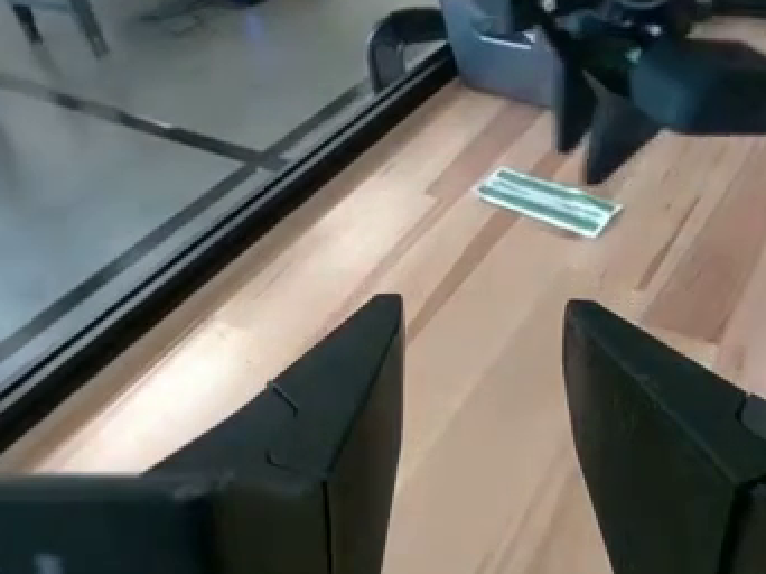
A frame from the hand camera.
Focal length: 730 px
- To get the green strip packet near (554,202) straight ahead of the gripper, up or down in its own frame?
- down
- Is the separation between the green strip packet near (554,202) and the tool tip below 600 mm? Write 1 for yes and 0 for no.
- 1
